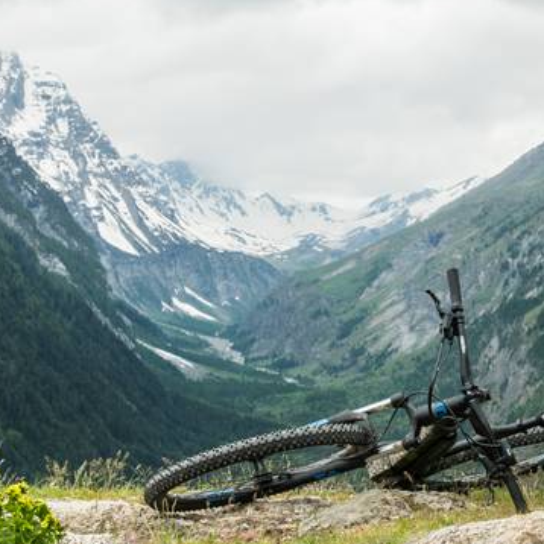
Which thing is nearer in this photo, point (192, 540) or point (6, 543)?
point (6, 543)

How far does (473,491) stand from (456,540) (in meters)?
5.06

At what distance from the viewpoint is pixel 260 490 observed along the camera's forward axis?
40.2 ft

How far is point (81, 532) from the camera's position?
32.8ft

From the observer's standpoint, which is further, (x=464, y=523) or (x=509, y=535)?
(x=464, y=523)

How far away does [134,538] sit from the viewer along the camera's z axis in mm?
8882

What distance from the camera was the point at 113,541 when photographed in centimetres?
840

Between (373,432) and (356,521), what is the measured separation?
82.4 inches

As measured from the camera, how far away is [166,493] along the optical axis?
39.0ft

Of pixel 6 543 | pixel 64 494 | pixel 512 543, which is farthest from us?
pixel 64 494

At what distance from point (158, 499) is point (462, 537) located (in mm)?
5512

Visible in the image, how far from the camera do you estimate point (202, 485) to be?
1322 cm

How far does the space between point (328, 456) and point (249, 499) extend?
4.23 ft

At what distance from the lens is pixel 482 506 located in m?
10.6

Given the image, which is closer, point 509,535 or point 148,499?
point 509,535

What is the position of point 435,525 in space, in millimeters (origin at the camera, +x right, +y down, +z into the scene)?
(1752, 2713, 9169)

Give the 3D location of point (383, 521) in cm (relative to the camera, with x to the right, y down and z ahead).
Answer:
(130, 290, 993)

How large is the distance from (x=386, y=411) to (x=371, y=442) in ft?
2.52

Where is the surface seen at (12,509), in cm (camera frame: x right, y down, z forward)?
(-159, 146, 530)

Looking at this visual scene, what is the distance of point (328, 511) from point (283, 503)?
1604 millimetres

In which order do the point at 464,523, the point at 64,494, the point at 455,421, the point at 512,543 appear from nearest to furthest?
the point at 512,543, the point at 464,523, the point at 455,421, the point at 64,494

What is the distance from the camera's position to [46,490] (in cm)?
1482

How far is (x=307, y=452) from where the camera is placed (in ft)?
41.0
